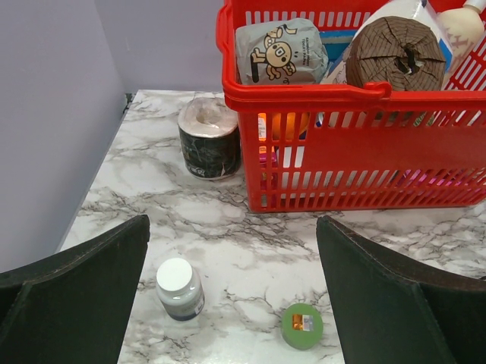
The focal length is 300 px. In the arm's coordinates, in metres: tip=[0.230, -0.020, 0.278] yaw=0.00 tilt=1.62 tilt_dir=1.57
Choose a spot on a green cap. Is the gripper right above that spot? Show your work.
Green cap: pixel (302, 327)
Going straight down, the gripper lands at: (237, 356)
Offset right in the picture ≈ 0.077 m
Offset up in the picture ≈ 0.027 m
Picture right, in the arm's axes = (cos(yaw), sin(yaw)) = (cos(0.00), sin(0.00)) = (1.000, 0.000)
Picture up, in the arm's axes = (-sin(yaw), cos(yaw)) = (0.000, 1.000)
Move = offset right · picture right + offset up · picture up = 0.077 · (1.000, 0.000) + 0.027 · (0.000, 1.000) = (0.077, 0.027) m
New position = tip + move = (0.230, -0.020) + (0.077, 0.027) = (0.307, 0.007) m
Distance to move = √(0.077² + 0.027²) = 0.082 m
Lined up (within 0.02 m)? 0.082 ≥ 0.02, so no
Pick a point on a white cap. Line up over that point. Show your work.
White cap: pixel (175, 272)
Going straight down, the gripper lands at: (237, 356)
Offset right in the picture ≈ -0.068 m
Offset up in the picture ≈ 0.062 m
Picture right, in the arm's axes = (cos(yaw), sin(yaw)) = (cos(0.00), sin(0.00)) = (1.000, 0.000)
Picture up, in the arm's axes = (-sin(yaw), cos(yaw)) = (0.000, 1.000)
Move = offset right · picture right + offset up · picture up = -0.068 · (1.000, 0.000) + 0.062 · (0.000, 1.000) = (-0.068, 0.062) m
New position = tip + move = (0.230, -0.020) + (-0.068, 0.062) = (0.162, 0.042) m
Distance to move = √((-0.068)² + 0.062²) = 0.092 m
Lined up to begin with (within 0.02 m)? 0.092 ≥ 0.02, so no
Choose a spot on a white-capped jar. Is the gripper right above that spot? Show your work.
White-capped jar: pixel (178, 287)
Going straight down, the gripper lands at: (237, 356)
Offset right in the picture ≈ -0.062 m
Offset up in the picture ≈ 0.045 m
Picture right, in the arm's axes = (cos(yaw), sin(yaw)) = (cos(0.00), sin(0.00)) = (1.000, 0.000)
Picture up, in the arm's axes = (-sin(yaw), cos(yaw)) = (0.000, 1.000)
Move = offset right · picture right + offset up · picture up = -0.062 · (1.000, 0.000) + 0.045 · (0.000, 1.000) = (-0.062, 0.045) m
New position = tip + move = (0.230, -0.020) + (-0.062, 0.045) = (0.168, 0.025) m
Distance to move = √((-0.062)² + 0.045²) = 0.077 m
Lined up (within 0.02 m)? 0.077 ≥ 0.02, so no
